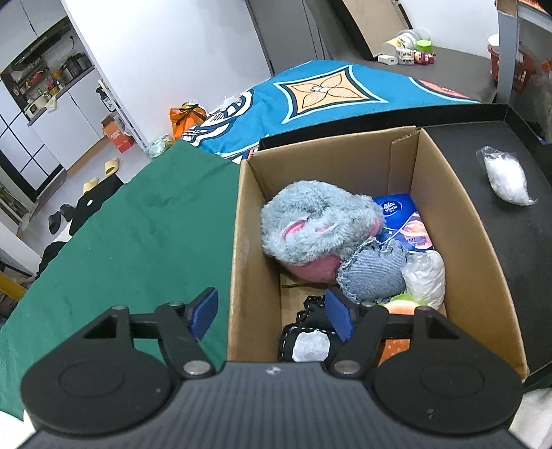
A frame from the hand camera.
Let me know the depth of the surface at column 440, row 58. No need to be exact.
0.53m
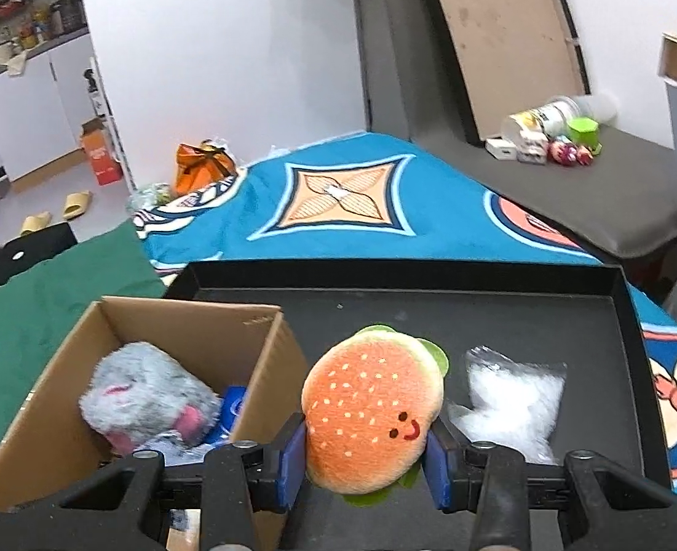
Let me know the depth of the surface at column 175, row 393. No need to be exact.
0.27m
